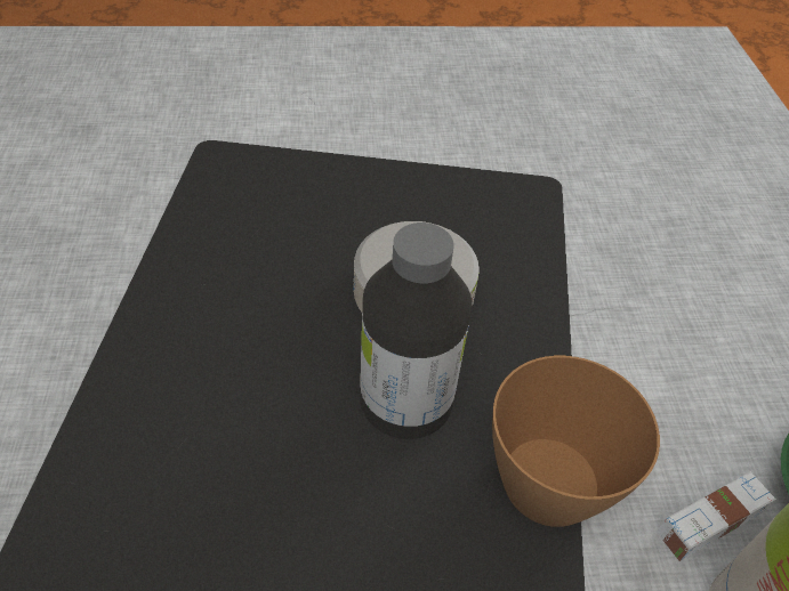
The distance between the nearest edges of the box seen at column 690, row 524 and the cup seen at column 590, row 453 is 2.9 centimetres.
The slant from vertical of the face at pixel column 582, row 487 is 90 degrees.
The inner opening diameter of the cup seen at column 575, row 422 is 8.3 centimetres.
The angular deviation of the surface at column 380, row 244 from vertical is 90 degrees.
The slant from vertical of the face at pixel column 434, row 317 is 31 degrees.
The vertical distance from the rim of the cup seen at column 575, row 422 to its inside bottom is 6.3 centimetres.
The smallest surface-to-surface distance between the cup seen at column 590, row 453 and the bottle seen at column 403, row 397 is 2.7 centimetres.
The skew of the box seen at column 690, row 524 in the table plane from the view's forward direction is 59 degrees.
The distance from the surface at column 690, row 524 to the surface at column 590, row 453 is 6.4 centimetres.
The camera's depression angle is 49 degrees.
